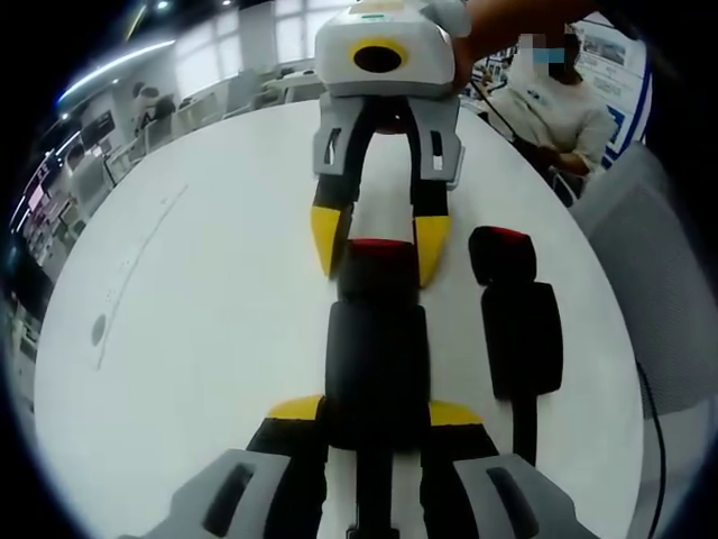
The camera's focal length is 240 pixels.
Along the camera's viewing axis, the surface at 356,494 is 91 mm out.
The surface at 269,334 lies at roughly 146 mm from the camera.
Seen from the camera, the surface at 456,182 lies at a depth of 135 mm.
